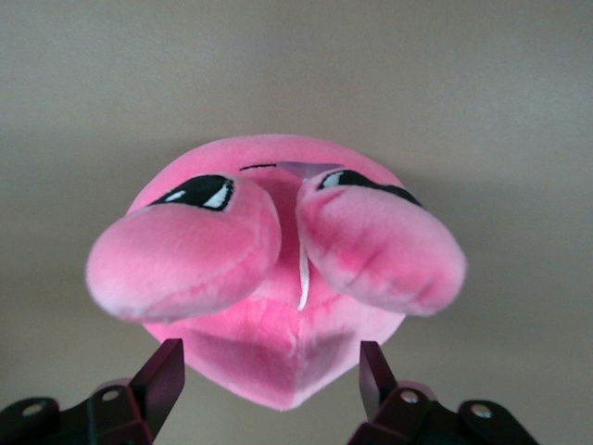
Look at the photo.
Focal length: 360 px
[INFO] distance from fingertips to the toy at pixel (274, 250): 8.0 cm
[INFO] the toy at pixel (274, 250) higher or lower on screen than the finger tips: higher
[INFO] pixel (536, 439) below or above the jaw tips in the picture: below
